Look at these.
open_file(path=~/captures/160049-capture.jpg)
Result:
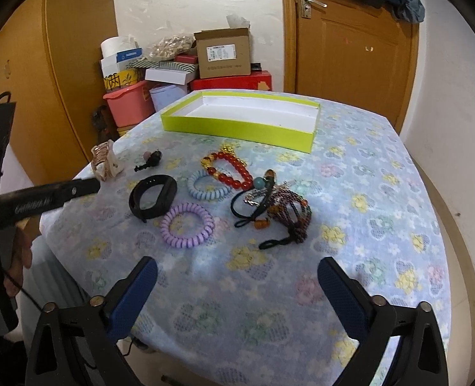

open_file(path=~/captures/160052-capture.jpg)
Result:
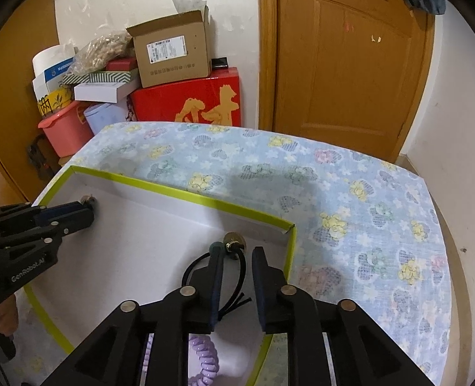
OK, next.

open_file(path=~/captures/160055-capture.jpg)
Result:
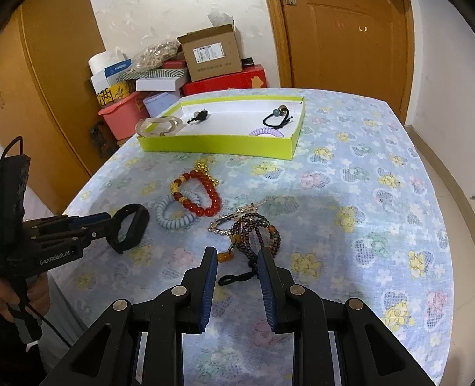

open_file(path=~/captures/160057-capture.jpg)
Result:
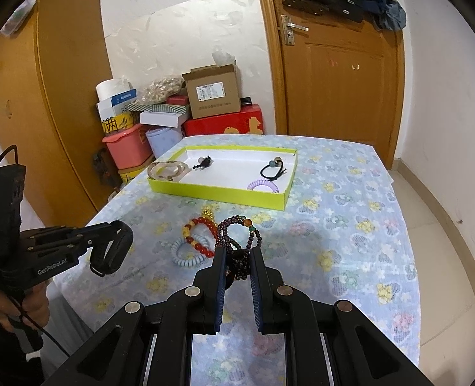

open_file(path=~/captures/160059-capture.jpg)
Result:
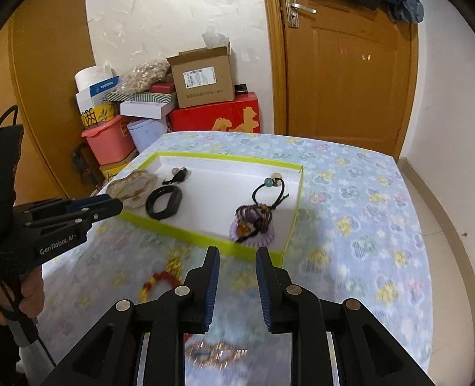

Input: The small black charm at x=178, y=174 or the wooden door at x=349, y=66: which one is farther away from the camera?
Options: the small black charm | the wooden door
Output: the wooden door
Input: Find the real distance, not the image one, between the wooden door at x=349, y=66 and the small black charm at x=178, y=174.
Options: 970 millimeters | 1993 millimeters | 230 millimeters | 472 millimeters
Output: 970 millimeters
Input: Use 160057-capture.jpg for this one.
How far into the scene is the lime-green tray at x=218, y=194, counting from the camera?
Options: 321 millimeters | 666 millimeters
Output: 321 millimeters
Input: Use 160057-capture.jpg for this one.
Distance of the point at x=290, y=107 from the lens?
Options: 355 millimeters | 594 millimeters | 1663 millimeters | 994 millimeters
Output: 994 millimeters
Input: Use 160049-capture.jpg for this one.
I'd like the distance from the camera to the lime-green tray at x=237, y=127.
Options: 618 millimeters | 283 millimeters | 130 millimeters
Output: 283 millimeters
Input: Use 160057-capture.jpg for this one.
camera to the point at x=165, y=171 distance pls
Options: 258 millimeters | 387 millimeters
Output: 387 millimeters
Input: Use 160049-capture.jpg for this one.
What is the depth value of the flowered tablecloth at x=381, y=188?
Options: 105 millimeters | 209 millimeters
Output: 209 millimeters
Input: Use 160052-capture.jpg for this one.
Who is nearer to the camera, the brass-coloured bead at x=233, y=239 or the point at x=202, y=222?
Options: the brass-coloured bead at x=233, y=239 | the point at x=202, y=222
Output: the brass-coloured bead at x=233, y=239
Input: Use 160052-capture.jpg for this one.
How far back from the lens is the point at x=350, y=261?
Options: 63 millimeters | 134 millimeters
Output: 134 millimeters
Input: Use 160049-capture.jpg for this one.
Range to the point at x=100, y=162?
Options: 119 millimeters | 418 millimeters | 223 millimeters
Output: 223 millimeters
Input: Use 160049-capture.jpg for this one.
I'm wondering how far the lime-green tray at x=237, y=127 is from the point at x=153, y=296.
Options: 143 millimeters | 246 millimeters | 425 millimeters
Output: 246 millimeters
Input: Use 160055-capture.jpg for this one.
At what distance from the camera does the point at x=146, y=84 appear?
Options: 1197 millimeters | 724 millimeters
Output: 724 millimeters
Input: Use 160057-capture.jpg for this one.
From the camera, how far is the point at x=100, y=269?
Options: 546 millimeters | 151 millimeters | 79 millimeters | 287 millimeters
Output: 151 millimeters
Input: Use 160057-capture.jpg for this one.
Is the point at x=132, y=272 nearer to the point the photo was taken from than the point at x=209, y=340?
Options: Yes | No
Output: No
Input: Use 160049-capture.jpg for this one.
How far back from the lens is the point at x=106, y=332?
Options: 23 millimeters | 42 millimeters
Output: 42 millimeters
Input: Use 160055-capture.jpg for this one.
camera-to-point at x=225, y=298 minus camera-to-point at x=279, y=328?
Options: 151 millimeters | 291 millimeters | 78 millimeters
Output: 78 millimeters
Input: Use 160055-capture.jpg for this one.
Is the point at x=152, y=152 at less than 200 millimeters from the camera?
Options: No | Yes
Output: No
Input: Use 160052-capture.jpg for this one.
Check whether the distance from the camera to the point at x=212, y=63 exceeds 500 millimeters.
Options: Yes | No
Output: Yes
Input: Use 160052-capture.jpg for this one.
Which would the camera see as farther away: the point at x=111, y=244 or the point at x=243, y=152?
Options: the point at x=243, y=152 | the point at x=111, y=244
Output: the point at x=243, y=152
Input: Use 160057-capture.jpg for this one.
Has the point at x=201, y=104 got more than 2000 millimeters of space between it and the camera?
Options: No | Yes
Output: No
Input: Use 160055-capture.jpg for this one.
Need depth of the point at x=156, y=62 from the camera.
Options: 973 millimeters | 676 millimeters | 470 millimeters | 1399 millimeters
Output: 676 millimeters
